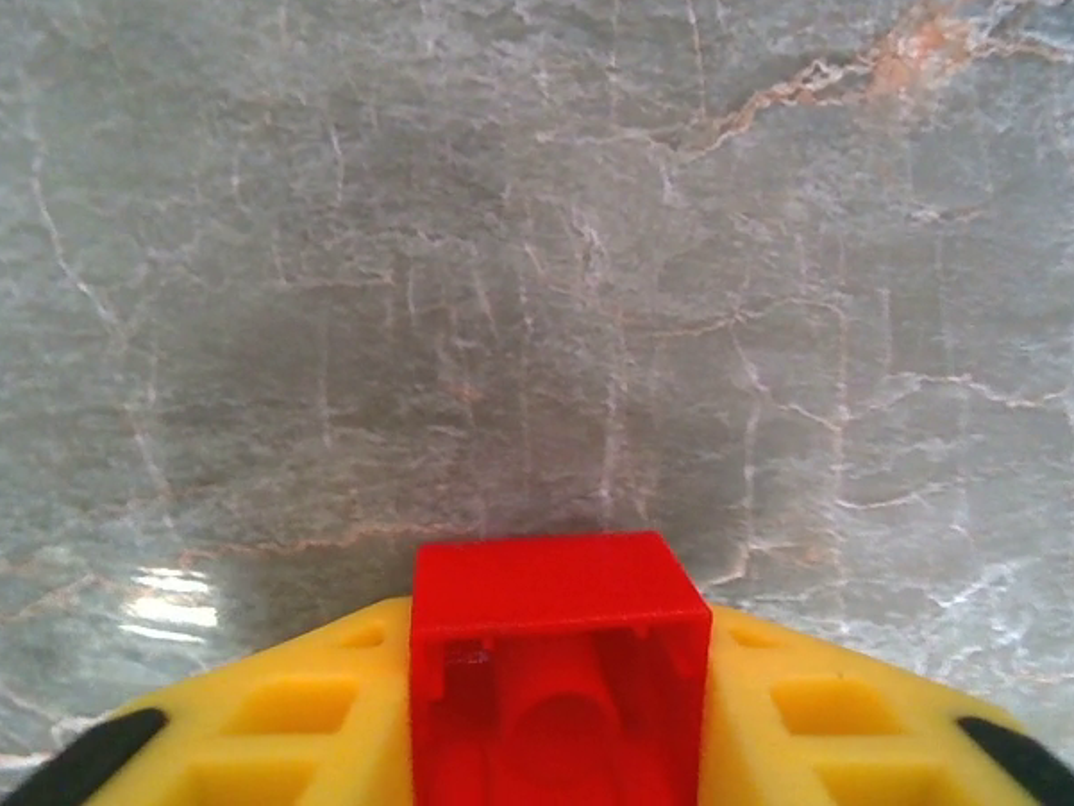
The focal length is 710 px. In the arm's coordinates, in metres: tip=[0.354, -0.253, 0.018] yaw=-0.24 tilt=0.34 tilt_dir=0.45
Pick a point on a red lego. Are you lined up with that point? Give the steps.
Red lego: at (560, 619)
Spot straight below the gripper: (556, 639)
Offset right in the image: about -0.004 m
Offset up in the image: about 0.015 m
Image right, in the arm's axes = (cos(yaw), sin(yaw)) = (cos(-0.24), sin(-0.24)) = (0.971, -0.238)
Image up, in the arm's axes = (-sin(yaw), cos(yaw)) = (0.238, 0.971)
Move = offset right * image right + offset up * image up = -0.004 * (0.971, -0.238) + 0.015 * (0.238, 0.971) = (0.000, 0.016) m
Target = tip + move = (0.354, -0.253) + (0.000, 0.016) = (0.354, -0.237) m
Distance to move = sqrt(0.000^2 + 0.016^2) = 0.016 m
Lined up (within 0.02 m)? 0.016 < 0.02, so yes
